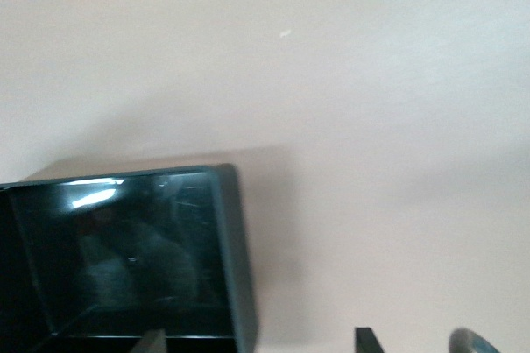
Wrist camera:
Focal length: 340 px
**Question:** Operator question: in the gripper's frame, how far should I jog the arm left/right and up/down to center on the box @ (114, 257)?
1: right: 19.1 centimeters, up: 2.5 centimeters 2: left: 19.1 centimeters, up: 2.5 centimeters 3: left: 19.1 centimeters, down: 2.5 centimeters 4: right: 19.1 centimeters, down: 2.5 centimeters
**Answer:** 3: left: 19.1 centimeters, down: 2.5 centimeters

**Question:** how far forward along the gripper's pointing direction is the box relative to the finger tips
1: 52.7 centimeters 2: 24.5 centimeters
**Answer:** 2: 24.5 centimeters

